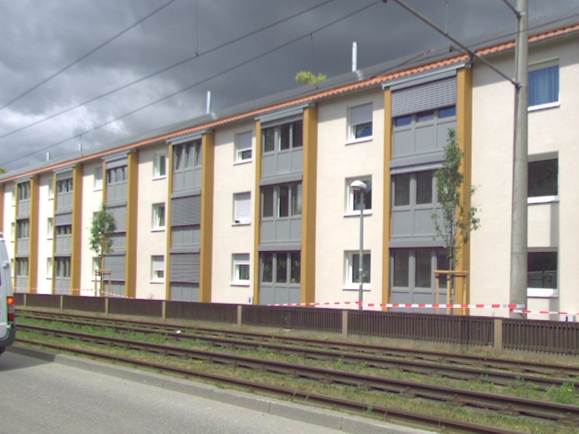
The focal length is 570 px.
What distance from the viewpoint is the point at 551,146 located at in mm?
15760

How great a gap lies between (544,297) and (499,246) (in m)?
1.99

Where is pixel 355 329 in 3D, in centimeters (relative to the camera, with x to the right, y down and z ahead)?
(156, 260, 1336)

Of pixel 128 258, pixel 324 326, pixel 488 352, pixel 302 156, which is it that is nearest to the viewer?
pixel 488 352

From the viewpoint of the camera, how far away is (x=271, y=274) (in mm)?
23630

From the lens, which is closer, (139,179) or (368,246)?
(368,246)

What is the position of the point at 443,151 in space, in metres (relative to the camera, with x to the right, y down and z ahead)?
(4.05, -1.68, 14.87)

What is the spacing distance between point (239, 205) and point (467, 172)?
1163 cm

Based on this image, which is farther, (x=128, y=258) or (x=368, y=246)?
(x=128, y=258)

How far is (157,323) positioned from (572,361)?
44.7 feet

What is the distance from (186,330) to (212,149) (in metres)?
12.3

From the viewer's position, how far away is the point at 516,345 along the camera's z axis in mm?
10512

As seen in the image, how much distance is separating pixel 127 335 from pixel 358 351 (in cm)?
669

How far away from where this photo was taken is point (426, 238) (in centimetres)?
1803

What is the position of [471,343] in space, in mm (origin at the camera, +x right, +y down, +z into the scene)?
(3677, 2482, 11185)

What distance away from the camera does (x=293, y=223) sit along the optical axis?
2260 cm

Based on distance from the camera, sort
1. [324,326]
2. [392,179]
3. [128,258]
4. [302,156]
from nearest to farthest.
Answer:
[324,326] → [392,179] → [302,156] → [128,258]

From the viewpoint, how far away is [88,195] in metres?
36.6

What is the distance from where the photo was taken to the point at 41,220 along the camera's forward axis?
41.5m

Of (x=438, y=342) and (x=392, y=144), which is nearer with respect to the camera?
(x=438, y=342)

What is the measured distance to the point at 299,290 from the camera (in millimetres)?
22092

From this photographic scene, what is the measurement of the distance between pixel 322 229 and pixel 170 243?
9886 mm

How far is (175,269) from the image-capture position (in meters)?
28.7
